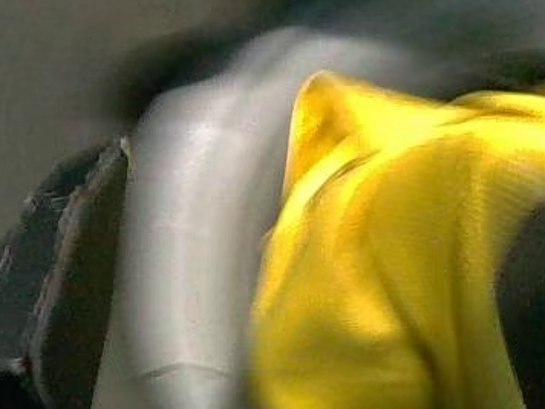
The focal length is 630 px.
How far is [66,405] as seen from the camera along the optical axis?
0.241ft

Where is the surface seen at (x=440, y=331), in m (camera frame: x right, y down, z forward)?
(0.028, 0.022, 0.110)

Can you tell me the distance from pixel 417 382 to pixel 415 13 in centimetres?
26.8

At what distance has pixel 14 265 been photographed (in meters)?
0.072

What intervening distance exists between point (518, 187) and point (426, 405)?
0.148ft

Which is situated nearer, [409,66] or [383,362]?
[383,362]

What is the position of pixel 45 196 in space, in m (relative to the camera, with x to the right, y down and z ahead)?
(-0.030, -0.001, 0.079)

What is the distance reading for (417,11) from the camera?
1.117 feet

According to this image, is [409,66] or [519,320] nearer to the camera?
[519,320]

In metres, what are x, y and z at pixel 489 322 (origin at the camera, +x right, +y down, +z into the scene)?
(0.034, 0.018, 0.101)

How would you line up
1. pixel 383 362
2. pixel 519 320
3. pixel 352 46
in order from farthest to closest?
1. pixel 352 46
2. pixel 383 362
3. pixel 519 320

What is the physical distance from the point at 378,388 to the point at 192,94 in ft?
0.679

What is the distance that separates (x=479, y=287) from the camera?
10.1 centimetres

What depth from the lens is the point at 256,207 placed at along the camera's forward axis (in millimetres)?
312

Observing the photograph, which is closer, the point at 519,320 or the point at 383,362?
the point at 519,320

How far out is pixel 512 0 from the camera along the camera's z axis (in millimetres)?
348

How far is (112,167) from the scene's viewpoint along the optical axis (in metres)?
0.092

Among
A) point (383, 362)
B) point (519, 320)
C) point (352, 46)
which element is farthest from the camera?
point (352, 46)

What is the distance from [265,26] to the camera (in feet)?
0.991

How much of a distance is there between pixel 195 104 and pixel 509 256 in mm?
224

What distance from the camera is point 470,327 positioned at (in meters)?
0.104

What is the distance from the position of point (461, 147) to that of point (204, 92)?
21.5cm
